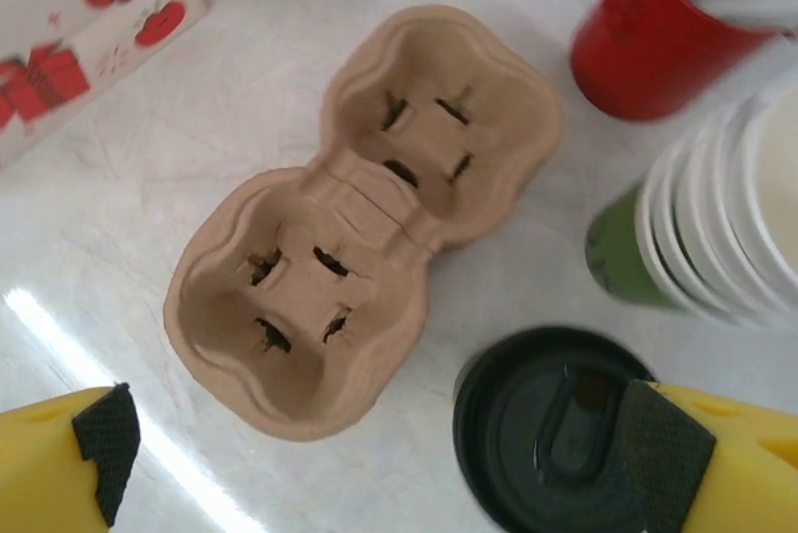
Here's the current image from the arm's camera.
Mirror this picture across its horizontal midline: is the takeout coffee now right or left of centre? Right
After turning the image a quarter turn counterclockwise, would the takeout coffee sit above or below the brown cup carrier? Above
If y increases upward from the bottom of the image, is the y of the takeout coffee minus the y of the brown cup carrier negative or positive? Negative
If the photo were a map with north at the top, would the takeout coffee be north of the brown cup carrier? No
